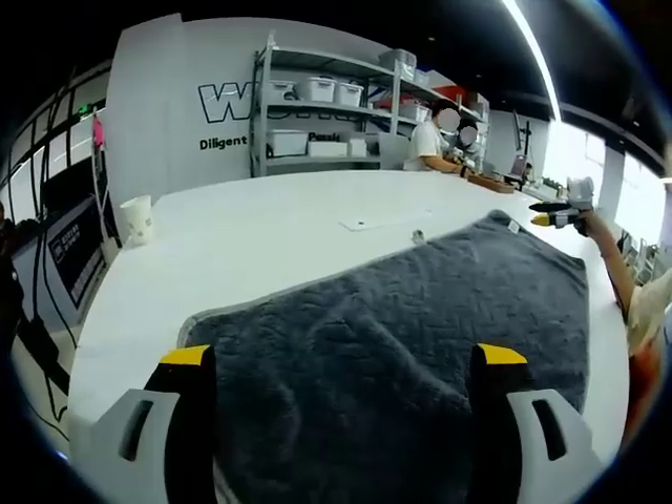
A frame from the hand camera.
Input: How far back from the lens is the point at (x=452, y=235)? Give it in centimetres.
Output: Depth: 38.0 cm.
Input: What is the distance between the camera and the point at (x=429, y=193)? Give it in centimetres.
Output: Looks like 71.3 cm.
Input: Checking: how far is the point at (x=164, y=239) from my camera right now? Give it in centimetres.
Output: It's 32.3 cm away.
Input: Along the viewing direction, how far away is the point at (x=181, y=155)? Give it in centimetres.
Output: Roughly 171.0 cm.
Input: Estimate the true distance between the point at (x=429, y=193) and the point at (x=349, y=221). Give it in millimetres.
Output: ~437 mm
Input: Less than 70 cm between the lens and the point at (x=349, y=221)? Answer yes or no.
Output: Yes
